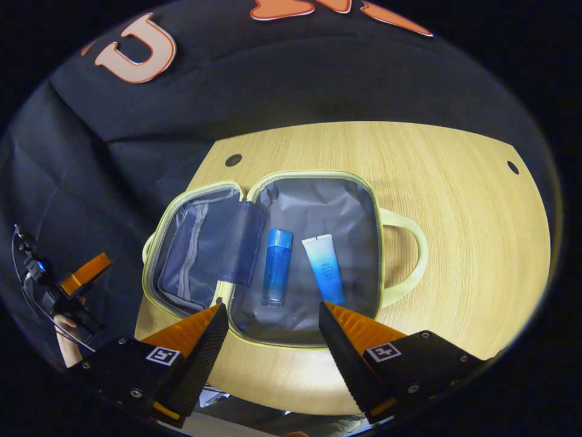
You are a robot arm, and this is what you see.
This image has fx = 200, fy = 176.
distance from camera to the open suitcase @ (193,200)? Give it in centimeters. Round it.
The camera is 41 centimeters from the open suitcase @ (193,200).
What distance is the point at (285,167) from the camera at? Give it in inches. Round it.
About 18 inches.
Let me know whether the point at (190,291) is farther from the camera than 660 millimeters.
Nope.
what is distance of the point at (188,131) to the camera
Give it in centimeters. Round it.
The depth is 50 centimeters.
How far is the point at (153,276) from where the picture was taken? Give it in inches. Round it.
Roughly 12 inches from the viewpoint.
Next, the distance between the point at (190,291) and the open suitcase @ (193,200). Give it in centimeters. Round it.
~24 centimeters
